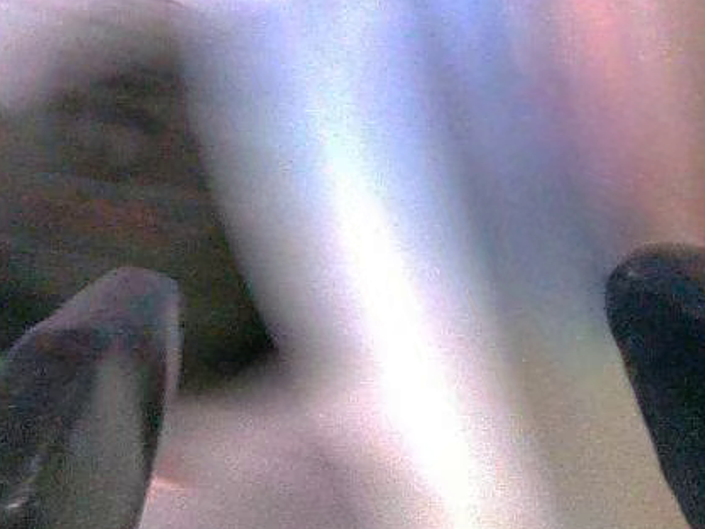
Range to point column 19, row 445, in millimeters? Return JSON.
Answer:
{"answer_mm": 63}
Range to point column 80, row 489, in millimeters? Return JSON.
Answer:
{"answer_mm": 68}
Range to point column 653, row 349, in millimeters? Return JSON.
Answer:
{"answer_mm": 89}
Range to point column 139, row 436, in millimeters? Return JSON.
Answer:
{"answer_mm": 83}
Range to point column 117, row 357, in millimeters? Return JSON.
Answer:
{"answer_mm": 76}
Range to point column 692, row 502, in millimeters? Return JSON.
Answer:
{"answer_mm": 87}
